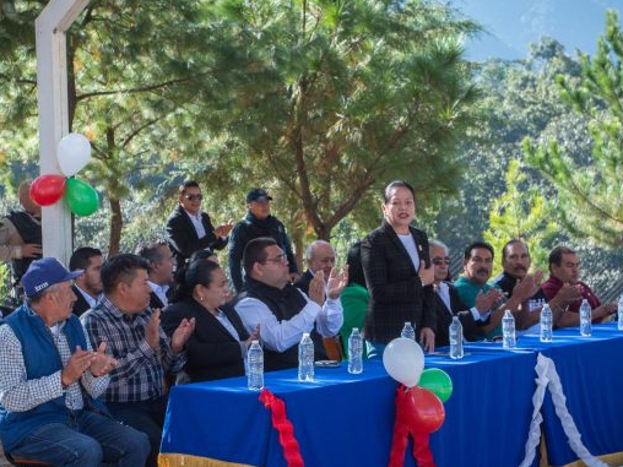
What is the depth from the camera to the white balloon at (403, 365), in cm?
496.9
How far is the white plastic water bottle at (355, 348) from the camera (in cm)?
527.7
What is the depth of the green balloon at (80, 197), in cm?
660.5
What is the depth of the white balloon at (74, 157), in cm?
654.3
